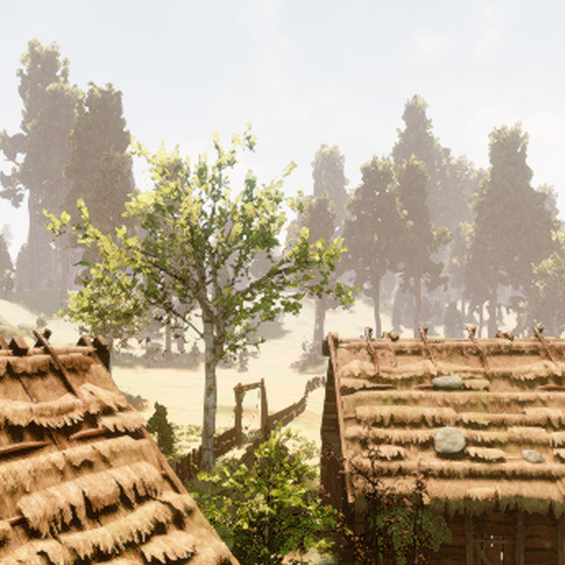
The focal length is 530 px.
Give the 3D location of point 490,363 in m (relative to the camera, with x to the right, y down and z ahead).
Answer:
(7.10, 2.97, 19.15)

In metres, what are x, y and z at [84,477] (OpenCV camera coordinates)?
(-3.48, 3.43, 8.57)

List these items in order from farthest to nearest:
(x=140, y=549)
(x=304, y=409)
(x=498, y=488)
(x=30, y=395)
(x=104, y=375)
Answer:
(x=304, y=409) → (x=498, y=488) → (x=104, y=375) → (x=30, y=395) → (x=140, y=549)

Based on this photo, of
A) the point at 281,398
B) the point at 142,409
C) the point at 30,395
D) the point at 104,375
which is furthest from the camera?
the point at 281,398

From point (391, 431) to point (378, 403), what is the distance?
1.10m

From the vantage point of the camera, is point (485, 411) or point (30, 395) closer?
point (30, 395)

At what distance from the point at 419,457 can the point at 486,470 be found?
1862mm

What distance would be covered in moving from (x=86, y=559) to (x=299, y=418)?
37.4m

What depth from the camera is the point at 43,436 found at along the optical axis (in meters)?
8.77

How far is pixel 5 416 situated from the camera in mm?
8349

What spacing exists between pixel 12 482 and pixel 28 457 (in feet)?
2.53

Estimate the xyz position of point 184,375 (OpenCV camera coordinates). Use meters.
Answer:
(-13.54, 12.89, 69.52)

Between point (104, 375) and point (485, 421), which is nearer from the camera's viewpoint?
point (104, 375)

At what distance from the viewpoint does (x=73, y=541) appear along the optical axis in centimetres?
738

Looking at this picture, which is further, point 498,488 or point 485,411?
point 485,411

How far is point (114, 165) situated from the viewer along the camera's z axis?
73661mm

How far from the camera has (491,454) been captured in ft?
52.9

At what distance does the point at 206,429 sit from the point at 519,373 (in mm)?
14113

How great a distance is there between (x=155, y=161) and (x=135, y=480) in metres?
17.4

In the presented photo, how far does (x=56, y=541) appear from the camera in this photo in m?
7.27

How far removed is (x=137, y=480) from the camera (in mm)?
9177

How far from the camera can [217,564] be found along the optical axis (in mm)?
8970

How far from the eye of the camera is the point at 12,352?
965 cm
